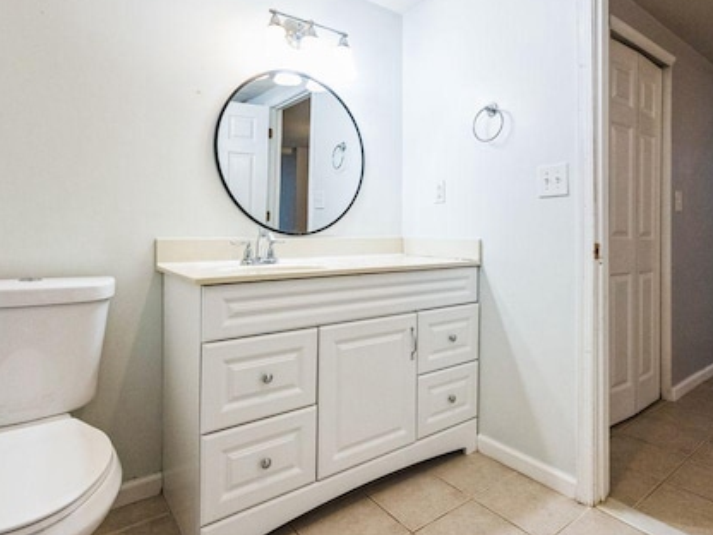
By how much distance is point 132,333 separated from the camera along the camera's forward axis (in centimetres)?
169

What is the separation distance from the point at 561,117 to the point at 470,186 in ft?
1.65

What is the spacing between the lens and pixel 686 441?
1.97 m

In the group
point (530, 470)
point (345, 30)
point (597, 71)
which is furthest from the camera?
point (345, 30)

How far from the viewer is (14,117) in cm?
146

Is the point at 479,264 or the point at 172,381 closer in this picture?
the point at 172,381

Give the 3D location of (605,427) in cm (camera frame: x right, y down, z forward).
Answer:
(92, 58, 157)

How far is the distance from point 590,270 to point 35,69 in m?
2.01

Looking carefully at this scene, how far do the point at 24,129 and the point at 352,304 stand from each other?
1214mm

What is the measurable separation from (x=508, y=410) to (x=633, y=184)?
1.35 meters

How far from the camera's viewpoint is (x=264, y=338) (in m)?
1.39

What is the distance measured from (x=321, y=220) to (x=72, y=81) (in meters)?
1.07

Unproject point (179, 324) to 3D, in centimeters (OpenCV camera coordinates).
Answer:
(-57, 18, 151)

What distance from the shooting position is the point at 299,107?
1.99m

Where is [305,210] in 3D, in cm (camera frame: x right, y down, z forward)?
(-23, -28, 204)

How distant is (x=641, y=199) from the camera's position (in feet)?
7.23

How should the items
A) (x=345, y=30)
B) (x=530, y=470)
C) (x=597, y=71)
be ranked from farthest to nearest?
(x=345, y=30) > (x=530, y=470) > (x=597, y=71)

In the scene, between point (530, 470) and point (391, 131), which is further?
point (391, 131)

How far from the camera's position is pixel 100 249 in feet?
5.29

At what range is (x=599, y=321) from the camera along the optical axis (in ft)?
4.98

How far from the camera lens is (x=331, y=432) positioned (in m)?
1.54

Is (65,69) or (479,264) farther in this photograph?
(479,264)

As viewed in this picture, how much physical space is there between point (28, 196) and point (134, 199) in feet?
0.98
